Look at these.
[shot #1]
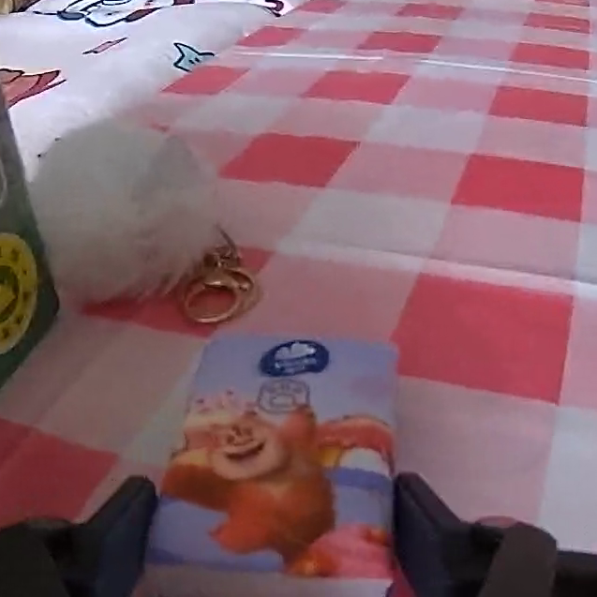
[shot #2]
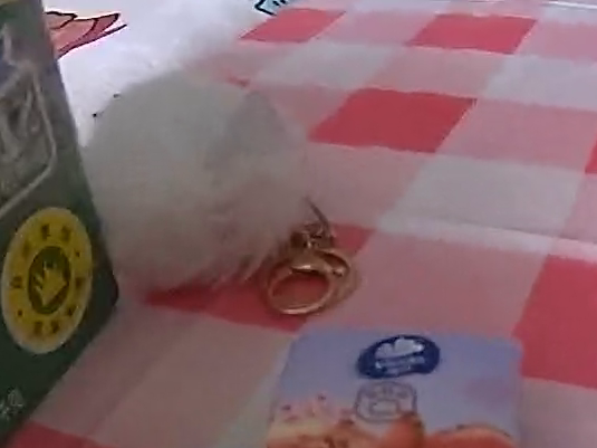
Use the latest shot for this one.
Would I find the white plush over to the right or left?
left

